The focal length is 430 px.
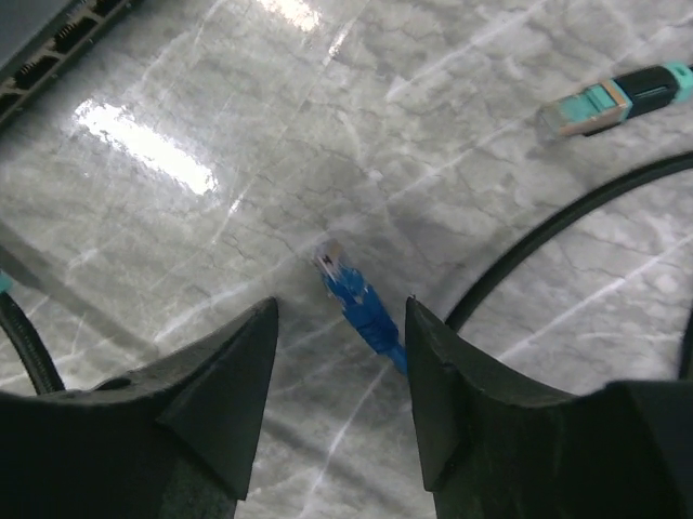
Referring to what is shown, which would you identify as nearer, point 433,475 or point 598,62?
point 433,475

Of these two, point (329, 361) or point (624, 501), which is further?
point (329, 361)

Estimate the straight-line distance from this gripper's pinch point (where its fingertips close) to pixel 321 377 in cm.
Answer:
3.2

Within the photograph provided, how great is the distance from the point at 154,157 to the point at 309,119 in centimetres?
5.0

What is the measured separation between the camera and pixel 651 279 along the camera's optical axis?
0.538 ft

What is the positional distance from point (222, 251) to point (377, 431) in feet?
0.315

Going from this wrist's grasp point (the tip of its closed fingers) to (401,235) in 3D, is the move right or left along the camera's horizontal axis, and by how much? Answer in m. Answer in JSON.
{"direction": "right", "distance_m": 0.021}

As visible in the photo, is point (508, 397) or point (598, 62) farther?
point (598, 62)

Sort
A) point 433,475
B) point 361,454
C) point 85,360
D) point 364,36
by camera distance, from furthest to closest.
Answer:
1. point 361,454
2. point 85,360
3. point 364,36
4. point 433,475

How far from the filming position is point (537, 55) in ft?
0.439

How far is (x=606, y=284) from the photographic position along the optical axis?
163 mm

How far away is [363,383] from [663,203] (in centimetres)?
13.0

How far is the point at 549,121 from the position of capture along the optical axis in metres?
0.139

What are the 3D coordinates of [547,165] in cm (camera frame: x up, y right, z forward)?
(3.1, 6.6, 14.6)

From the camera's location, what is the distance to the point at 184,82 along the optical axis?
0.415ft

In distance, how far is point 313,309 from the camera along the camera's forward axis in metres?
0.154

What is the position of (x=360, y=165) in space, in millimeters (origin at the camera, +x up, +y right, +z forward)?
(30, 2, 139)

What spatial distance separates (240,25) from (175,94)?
28 mm

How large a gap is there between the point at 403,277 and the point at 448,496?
0.085 m

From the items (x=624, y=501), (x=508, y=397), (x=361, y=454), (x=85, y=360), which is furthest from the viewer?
(x=361, y=454)

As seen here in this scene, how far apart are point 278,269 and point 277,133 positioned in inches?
1.79

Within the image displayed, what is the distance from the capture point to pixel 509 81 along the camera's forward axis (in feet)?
0.445

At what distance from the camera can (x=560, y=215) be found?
15.1 centimetres

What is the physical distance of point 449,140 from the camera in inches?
5.50

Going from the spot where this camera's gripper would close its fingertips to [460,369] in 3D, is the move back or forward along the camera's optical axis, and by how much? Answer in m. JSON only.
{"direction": "back", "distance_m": 0.064}

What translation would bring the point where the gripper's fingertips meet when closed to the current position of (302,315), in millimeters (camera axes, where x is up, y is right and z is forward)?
(-2, -13, 5)

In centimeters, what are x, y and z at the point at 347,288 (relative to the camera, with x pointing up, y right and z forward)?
(-1.0, -0.2, 13.9)
